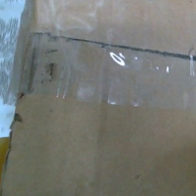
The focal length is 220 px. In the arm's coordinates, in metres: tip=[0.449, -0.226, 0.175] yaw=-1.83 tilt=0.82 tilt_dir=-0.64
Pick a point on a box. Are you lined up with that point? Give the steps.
Box: pixel (158, 3)
Where the gripper would land if lowered straight down: (129, 146)
Error right in the picture ≈ 0.010 m
Error up in the picture ≈ 0.063 m
Picture right, in the arm's axes = (cos(yaw), sin(yaw)) = (cos(-1.83), sin(-1.83)) = (-0.256, -0.967)
Picture up, in the arm's axes = (-sin(yaw), cos(yaw)) = (0.967, -0.256)
Move = error right × picture right + error up × picture up = 0.010 × (-0.256, -0.967) + 0.063 × (0.967, -0.256) = (0.058, -0.026) m
New position = tip + move = (0.449, -0.226) + (0.058, -0.026) = (0.507, -0.252) m
Distance to move = √(0.058² + (-0.026)²) = 0.064 m
Lined up (within 0.02 m)? 0.064 ≥ 0.02, so no
